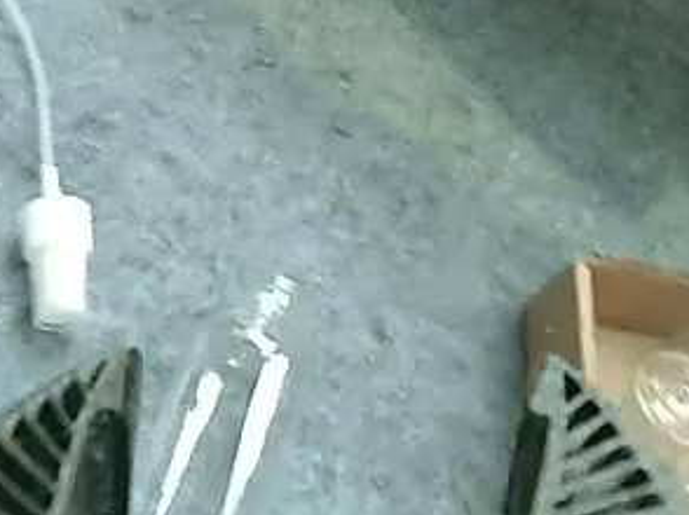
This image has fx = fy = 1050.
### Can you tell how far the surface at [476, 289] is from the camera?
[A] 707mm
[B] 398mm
B

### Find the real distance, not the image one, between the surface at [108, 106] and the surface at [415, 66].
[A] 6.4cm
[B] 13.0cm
B

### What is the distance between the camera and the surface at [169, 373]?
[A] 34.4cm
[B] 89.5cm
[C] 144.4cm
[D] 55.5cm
A

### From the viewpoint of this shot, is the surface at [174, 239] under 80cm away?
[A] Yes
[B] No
A

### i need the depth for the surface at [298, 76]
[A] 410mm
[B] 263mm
A

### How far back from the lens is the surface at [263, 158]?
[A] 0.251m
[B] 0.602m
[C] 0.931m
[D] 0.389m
D

